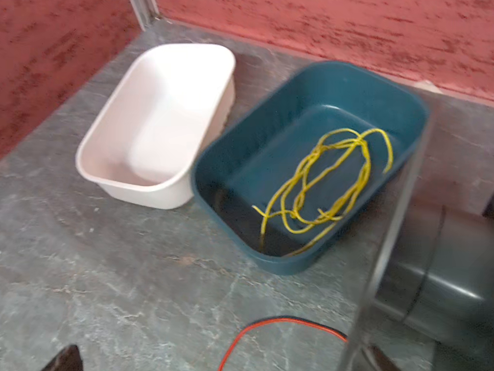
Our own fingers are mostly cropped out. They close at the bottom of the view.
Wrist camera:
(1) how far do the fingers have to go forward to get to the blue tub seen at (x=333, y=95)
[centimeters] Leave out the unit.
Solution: 36.9
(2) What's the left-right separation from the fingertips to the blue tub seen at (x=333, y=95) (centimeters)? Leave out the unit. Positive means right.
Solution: 16.4
